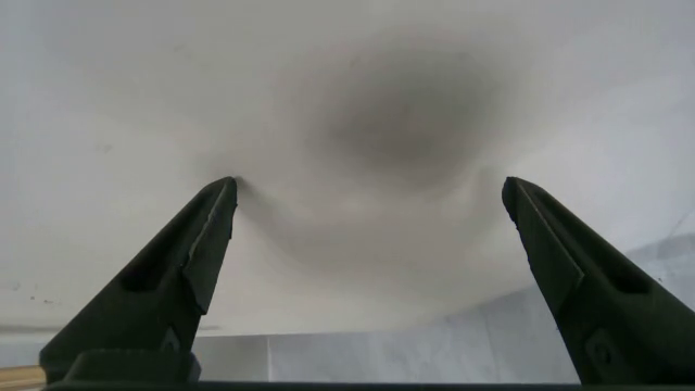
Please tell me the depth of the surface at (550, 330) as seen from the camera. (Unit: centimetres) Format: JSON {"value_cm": 61.5}
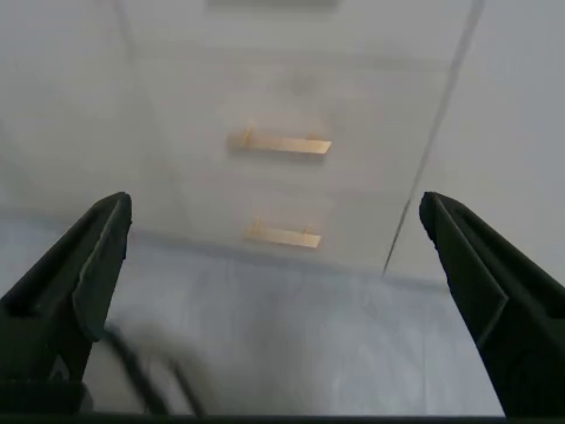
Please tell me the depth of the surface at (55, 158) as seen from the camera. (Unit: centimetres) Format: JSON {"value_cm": 73.5}
